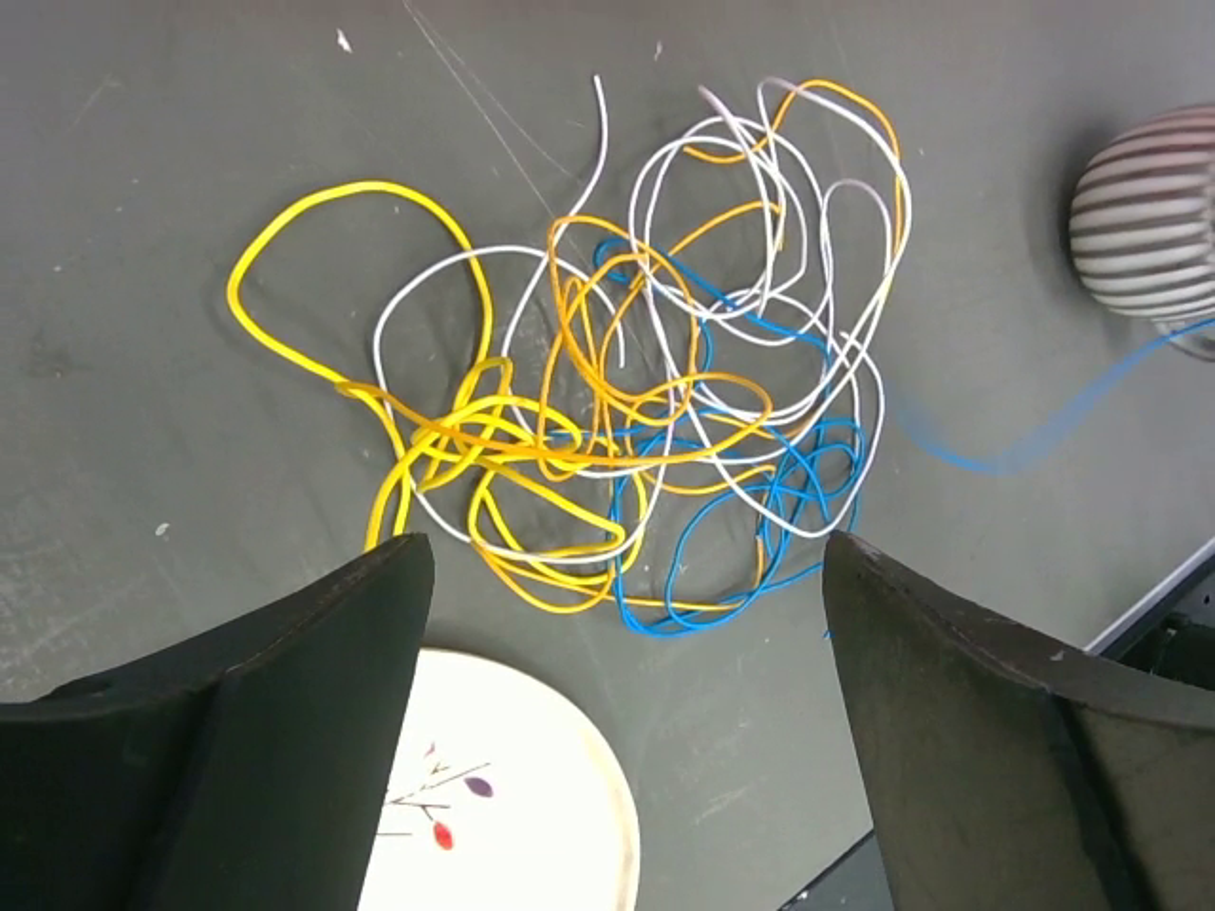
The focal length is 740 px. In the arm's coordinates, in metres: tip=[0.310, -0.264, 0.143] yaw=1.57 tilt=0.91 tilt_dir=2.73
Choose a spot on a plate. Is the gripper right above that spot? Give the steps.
Plate: pixel (507, 815)
Going straight down, the gripper lands at: (465, 492)
Gap right in the picture ≈ 0.012 m
Gap up in the picture ≈ -0.121 m
Picture right, in the arm's axes = (cos(yaw), sin(yaw)) = (cos(1.57), sin(1.57)) = (0.001, 1.000)
Picture up, in the arm's axes = (-sin(yaw), cos(yaw)) = (-1.000, 0.001)
Move = gap right × picture right + gap up × picture up = 0.012 × (0.001, 1.000) + (-0.121) × (-1.000, 0.001) = (0.121, 0.012) m
Target = tip + move = (0.310, -0.264) + (0.121, 0.012) = (0.431, -0.252) m
Distance to move = √(0.121² + 0.012²) = 0.122 m
Lined up (within 0.02 m)? 0.122 ≥ 0.02, so no
